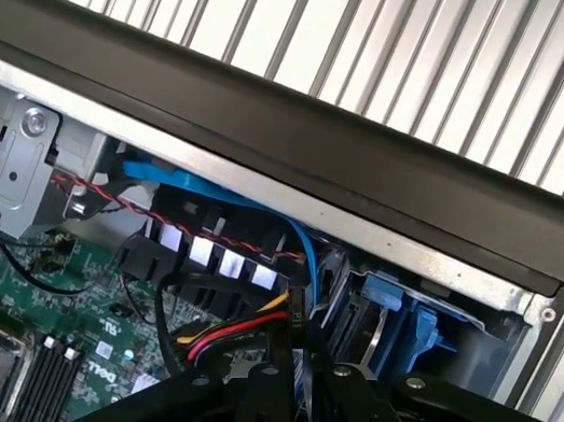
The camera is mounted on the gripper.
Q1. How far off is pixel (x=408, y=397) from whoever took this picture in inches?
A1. 3.8 inches.

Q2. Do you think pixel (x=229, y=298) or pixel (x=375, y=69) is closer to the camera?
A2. Pixel (x=229, y=298).

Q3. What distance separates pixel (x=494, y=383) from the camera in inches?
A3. 6.6 inches.

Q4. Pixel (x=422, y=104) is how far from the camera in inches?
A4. 13.1 inches.

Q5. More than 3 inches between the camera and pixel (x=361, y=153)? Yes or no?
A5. Yes.

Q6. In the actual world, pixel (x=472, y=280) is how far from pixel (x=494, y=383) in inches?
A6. 1.7 inches.

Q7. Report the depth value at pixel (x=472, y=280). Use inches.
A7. 6.3 inches.

